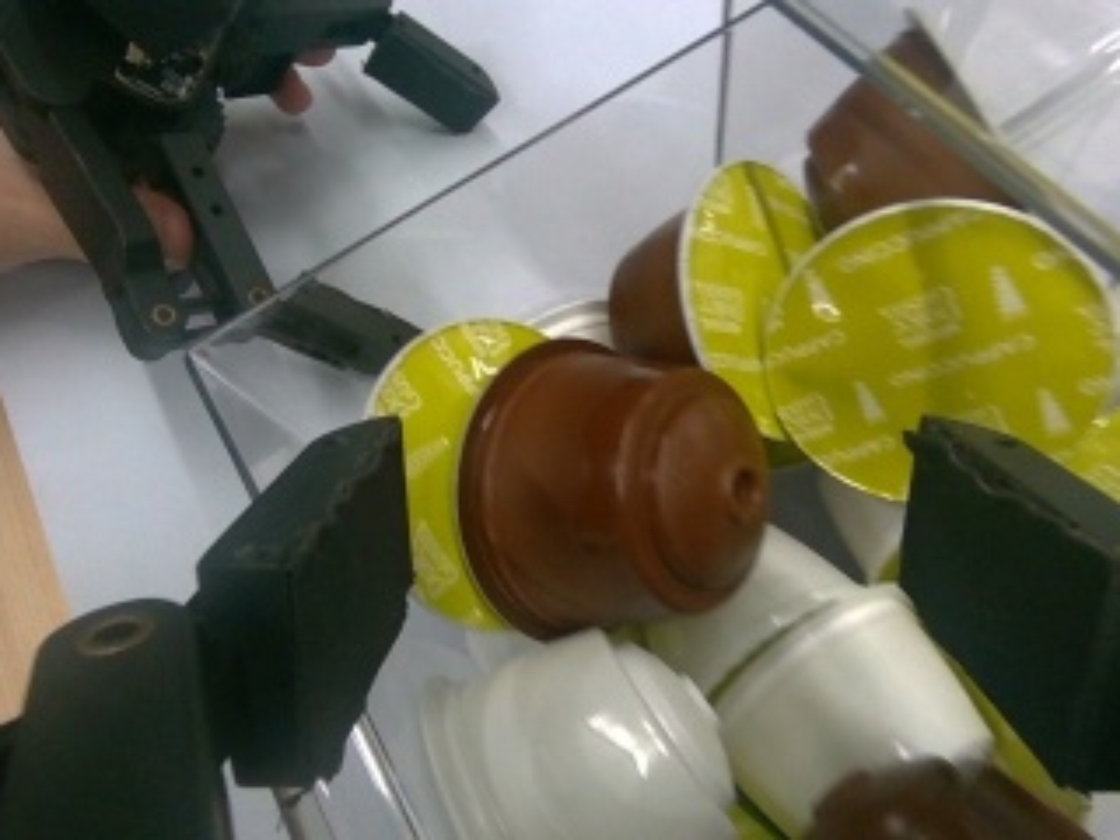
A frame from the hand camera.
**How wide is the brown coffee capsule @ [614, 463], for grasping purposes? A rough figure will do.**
I'd estimate 0.05 m.

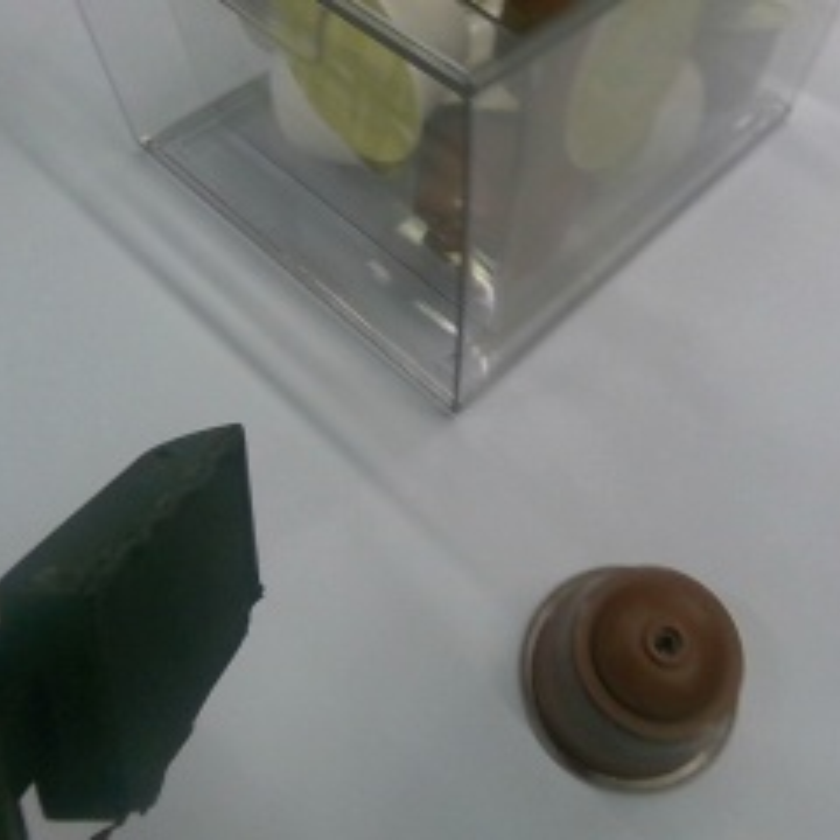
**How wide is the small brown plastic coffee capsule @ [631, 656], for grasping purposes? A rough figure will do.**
I'd estimate 0.05 m.

